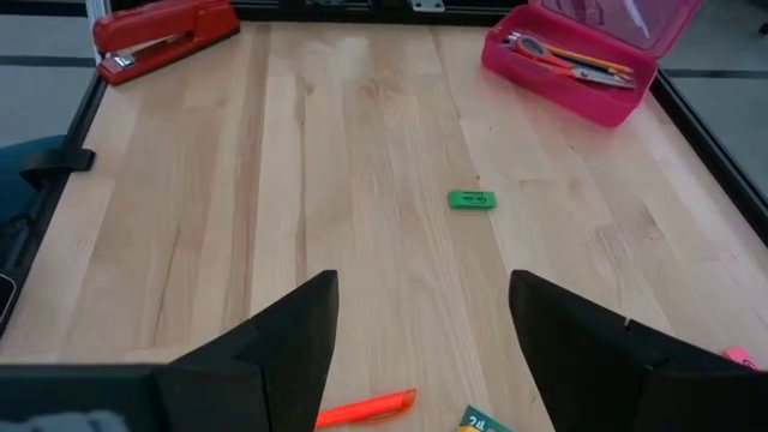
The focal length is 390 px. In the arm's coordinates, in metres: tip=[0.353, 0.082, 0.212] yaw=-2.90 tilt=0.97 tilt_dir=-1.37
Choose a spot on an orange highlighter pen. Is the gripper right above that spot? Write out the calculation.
Orange highlighter pen: at (379, 408)
Spot straight below the gripper: (382, 408)
Offset right in the picture ≈ -0.001 m
Offset up in the picture ≈ -0.001 m
Picture right, in the arm's axes = (cos(yaw), sin(yaw)) = (cos(-2.90), sin(-2.90)) = (-0.971, -0.239)
Picture up, in the arm's axes = (-sin(yaw), cos(yaw)) = (0.239, -0.971)
Move = offset right · picture right + offset up · picture up = -0.001 · (-0.971, -0.239) + (-0.001) · (0.239, -0.971) = (0.001, 0.001) m
Goal = tip + move = (0.353, 0.082) + (0.001, 0.001) = (0.354, 0.083) m
Length of the move = √(0.001² + 0.001²) = 0.001 m
Lined up (within 0.02 m)? 0.001 < 0.02, so yes
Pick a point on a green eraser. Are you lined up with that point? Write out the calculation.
Green eraser: at (478, 199)
Spot straight below the gripper: (382, 408)
Offset right in the picture ≈ 0.100 m
Offset up in the picture ≈ 0.200 m
Picture right, in the arm's axes = (cos(yaw), sin(yaw)) = (cos(-2.90), sin(-2.90)) = (-0.971, -0.239)
Picture up, in the arm's axes = (-sin(yaw), cos(yaw)) = (0.239, -0.971)
Move = offset right · picture right + offset up · picture up = 0.100 · (-0.971, -0.239) + 0.200 · (0.239, -0.971) = (-0.049, -0.218) m
Goal = tip + move = (0.353, 0.082) + (-0.049, -0.218) = (0.304, -0.136) m
Length of the move = √((-0.049)² + (-0.218)²) = 0.223 m
Lined up (within 0.02 m)? 0.223 ≥ 0.02, so no
